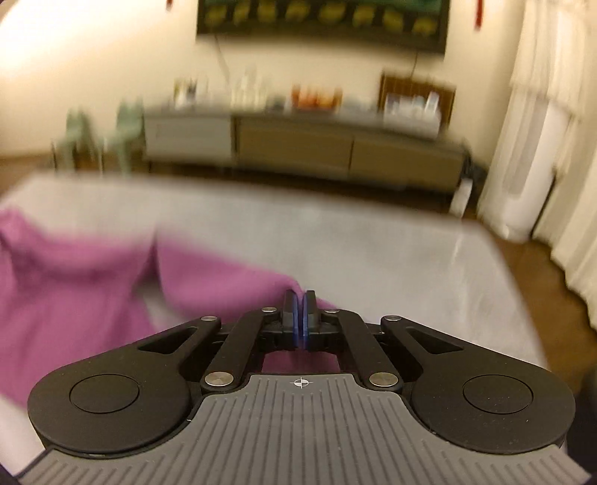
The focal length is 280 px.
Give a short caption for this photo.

Robot gripper with purple fabric in a room

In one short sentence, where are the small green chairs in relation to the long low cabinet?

The green chairs are next to the left end of the cabinet.

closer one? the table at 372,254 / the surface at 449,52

the table at 372,254

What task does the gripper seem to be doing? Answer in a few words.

Handling or folding a cloth

